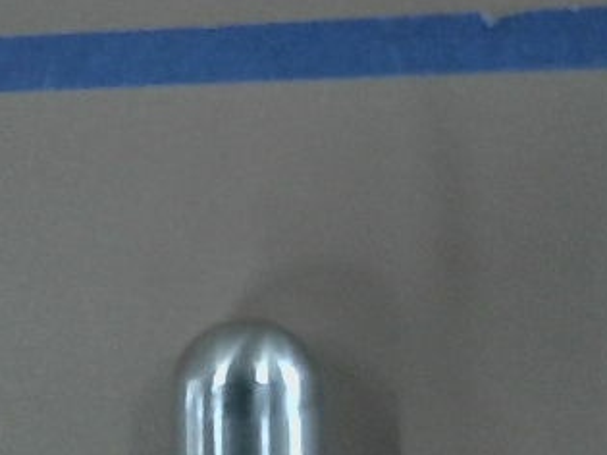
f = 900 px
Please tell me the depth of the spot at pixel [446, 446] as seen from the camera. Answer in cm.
15.7 centimetres
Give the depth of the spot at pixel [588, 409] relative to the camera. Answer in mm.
155 millimetres
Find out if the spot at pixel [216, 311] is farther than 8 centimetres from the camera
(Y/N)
Y
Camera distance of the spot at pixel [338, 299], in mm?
156 millimetres
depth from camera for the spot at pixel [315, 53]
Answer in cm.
15.3 centimetres
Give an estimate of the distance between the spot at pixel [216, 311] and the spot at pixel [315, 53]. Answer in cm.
4.8 centimetres
